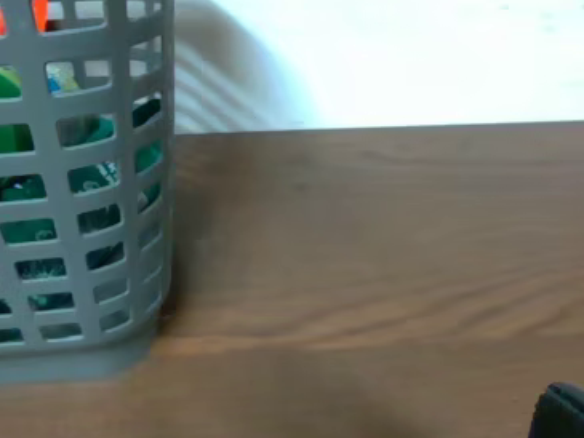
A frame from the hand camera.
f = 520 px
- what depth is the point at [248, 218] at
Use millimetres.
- 458 mm
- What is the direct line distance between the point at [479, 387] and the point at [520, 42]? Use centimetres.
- 44.3 cm
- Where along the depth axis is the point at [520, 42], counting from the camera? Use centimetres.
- 60.8 cm
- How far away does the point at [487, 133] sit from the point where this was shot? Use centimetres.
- 62.4 cm
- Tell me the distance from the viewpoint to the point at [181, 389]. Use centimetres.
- 29.8 cm
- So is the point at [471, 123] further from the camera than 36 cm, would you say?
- yes
